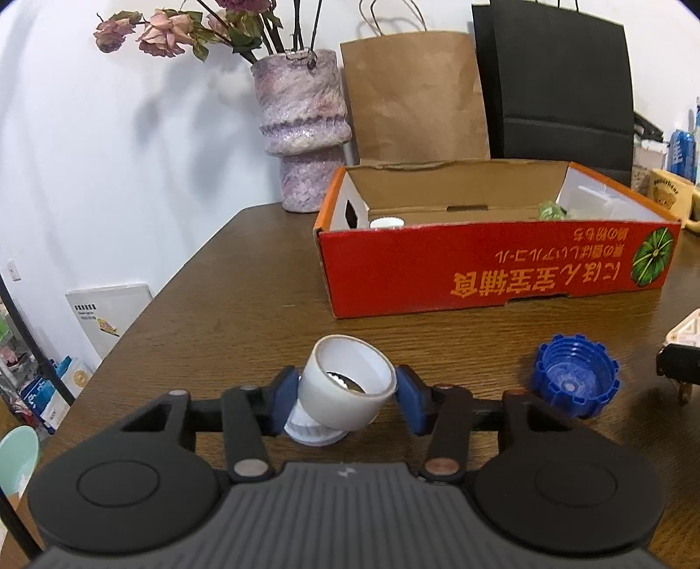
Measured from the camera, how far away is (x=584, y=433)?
0.060 meters

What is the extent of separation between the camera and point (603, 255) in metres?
0.194

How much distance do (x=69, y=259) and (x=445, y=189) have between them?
3.290 ft

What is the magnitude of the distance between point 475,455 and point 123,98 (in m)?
0.792

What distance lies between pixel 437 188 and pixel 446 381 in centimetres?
29.5

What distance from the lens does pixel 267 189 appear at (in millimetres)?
568

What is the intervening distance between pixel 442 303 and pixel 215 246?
319 millimetres

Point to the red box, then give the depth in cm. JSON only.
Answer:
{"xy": [494, 272], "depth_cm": 21.0}

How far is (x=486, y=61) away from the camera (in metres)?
0.359

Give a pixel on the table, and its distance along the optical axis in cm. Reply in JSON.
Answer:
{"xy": [245, 272], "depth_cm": 33.4}

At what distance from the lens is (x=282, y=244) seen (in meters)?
0.380

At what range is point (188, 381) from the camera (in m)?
0.202

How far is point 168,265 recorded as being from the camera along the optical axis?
68.3 cm

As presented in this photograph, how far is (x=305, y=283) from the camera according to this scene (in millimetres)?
296

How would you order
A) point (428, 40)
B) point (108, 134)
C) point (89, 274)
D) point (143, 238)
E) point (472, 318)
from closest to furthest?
1. point (472, 318)
2. point (428, 40)
3. point (108, 134)
4. point (143, 238)
5. point (89, 274)

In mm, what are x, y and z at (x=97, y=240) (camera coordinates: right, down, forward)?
(-656, -137, 660)

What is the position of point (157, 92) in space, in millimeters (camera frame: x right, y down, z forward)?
(-374, -391, 468)

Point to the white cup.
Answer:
[348,390]

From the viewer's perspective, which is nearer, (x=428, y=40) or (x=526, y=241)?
(x=526, y=241)

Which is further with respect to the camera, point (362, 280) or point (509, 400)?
point (362, 280)
